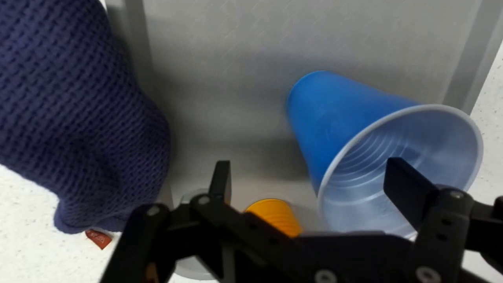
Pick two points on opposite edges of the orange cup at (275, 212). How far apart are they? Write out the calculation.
Actual size ≈ 5.1 cm
Edge pixels: (256, 202), (301, 226)
Size in the image = √((301 - 256)² + (226 - 202)²) = 51 px
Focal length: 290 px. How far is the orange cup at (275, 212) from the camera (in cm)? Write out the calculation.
Depth = focal length · actual size / size in the image = 290 · 5.1 / 51 = 29.0 cm
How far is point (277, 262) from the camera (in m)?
0.076
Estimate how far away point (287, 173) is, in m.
0.290
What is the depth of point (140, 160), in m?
0.197
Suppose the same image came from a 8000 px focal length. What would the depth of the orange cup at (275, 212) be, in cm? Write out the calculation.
Depth = focal length · actual size / size in the image = 8000 · 5.1 / 51 = 800.0 cm
